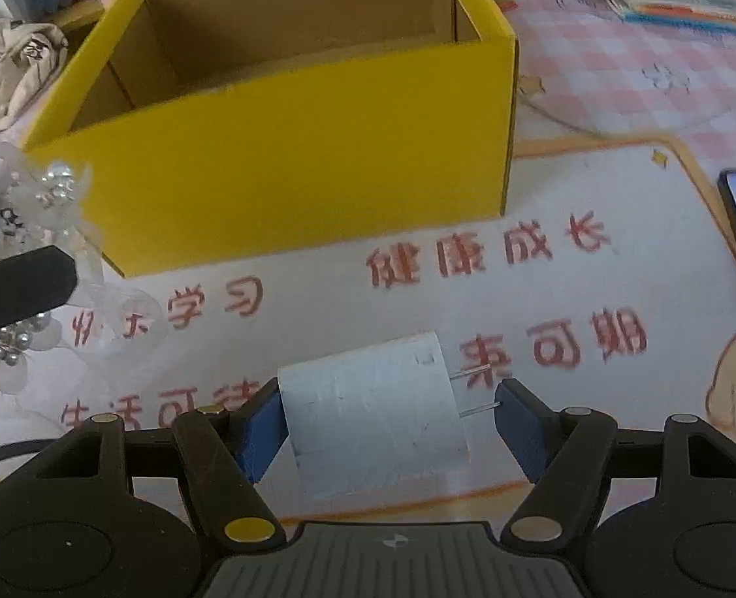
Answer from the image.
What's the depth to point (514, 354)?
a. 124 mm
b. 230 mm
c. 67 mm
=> b
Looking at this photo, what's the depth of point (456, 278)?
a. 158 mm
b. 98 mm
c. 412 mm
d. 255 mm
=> d
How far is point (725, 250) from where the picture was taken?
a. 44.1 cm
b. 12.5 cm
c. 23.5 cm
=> c
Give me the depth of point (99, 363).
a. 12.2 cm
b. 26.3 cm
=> b
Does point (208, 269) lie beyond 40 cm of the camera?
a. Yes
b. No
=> b
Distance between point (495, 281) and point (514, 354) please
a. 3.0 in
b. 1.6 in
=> b
